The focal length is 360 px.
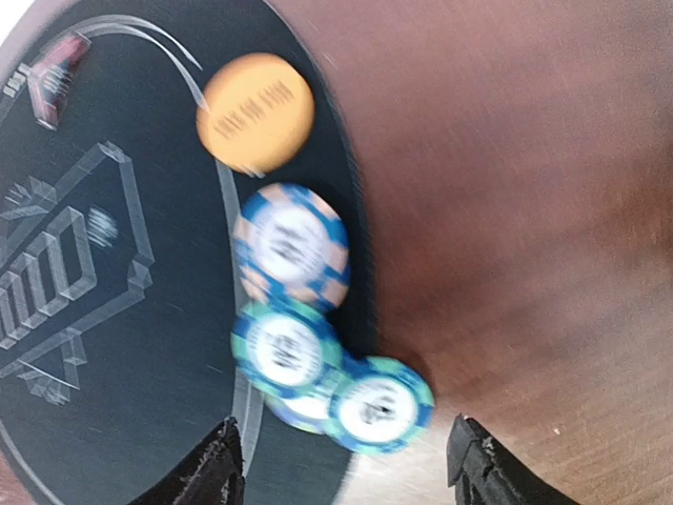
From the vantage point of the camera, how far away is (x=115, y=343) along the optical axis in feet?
0.512

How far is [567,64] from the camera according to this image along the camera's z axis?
0.109m

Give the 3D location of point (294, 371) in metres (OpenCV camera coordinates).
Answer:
(-0.017, 0.044, 0.124)

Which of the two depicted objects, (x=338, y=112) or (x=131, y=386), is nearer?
(x=338, y=112)

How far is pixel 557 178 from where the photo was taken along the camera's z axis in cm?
11.1

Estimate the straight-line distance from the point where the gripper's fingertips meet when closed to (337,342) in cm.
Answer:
3.9

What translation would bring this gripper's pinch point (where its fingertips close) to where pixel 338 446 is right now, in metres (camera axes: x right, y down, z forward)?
(-0.003, 0.023, 0.035)

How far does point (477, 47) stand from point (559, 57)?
35mm

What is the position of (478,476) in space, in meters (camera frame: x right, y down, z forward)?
(0.033, 0.055, 0.071)

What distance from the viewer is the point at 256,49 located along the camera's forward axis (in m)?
0.139

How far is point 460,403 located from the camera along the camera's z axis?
118 millimetres

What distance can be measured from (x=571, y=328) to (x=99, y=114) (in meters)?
0.254

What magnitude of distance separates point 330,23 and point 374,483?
0.195 metres

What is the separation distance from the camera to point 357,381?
0.395 feet

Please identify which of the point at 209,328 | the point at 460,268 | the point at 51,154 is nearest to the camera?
the point at 460,268

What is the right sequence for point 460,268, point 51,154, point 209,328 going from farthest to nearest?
point 51,154, point 209,328, point 460,268

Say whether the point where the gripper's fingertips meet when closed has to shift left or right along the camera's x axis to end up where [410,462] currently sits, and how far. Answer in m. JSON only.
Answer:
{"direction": "right", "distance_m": 0.025}

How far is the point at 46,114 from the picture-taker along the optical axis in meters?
0.177

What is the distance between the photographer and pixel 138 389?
0.152 m

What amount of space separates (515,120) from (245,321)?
0.126 metres

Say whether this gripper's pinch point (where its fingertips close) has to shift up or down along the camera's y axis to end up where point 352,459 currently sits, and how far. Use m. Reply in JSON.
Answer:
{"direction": "down", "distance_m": 0.030}

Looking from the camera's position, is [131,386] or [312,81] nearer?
[312,81]

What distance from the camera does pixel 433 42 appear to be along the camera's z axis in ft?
0.403

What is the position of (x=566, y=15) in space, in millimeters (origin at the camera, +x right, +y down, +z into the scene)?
(96, -101, 109)

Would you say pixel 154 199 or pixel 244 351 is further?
pixel 154 199

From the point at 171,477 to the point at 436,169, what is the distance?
122 mm

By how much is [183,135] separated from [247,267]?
7.2 centimetres
